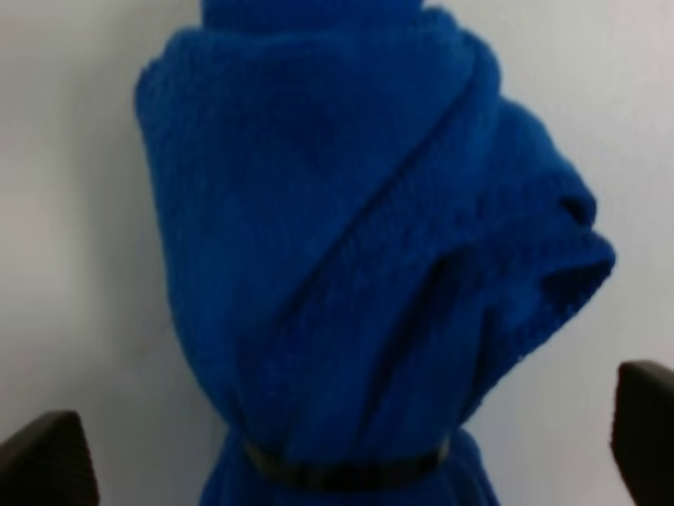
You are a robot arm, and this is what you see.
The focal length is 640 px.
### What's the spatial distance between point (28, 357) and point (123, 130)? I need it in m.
Going straight from point (28, 357) to point (123, 130) covers 0.063 m.

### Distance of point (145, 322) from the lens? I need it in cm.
Point (145, 322) has a depth from the camera of 16.8 cm.

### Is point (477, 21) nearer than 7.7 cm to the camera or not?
Nope.

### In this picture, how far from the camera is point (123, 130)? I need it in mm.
The estimated depth of point (123, 130) from the camera is 157 mm.

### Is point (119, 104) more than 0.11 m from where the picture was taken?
Yep.

